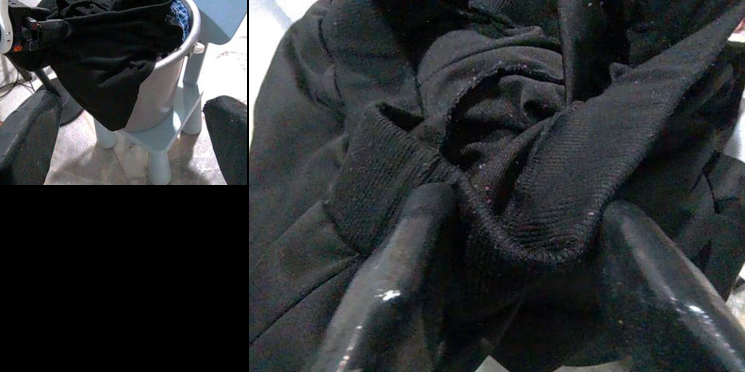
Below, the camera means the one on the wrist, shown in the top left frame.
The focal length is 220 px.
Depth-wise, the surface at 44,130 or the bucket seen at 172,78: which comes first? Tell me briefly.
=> The surface at 44,130 sits closer.
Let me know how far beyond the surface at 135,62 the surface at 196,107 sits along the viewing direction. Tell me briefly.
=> By about 407 millimeters.
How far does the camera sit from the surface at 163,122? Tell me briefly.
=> 669 millimeters or so.
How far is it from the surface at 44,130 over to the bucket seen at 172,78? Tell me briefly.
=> Estimated: 413 millimeters.
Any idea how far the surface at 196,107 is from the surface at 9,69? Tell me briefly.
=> Close to 1107 millimeters.
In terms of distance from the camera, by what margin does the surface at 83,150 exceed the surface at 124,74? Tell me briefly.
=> About 561 millimeters.
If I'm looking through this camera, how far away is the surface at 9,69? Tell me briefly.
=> Around 1323 millimeters.
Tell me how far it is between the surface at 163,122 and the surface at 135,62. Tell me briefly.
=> My estimate is 334 millimeters.
